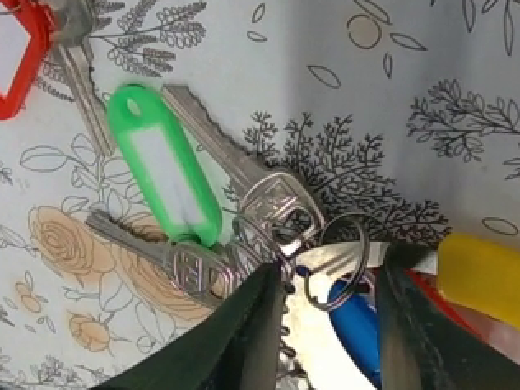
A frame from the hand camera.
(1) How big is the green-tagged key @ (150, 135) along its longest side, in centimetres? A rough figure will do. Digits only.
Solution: 5
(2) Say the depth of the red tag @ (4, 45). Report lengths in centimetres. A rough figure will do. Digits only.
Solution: 17
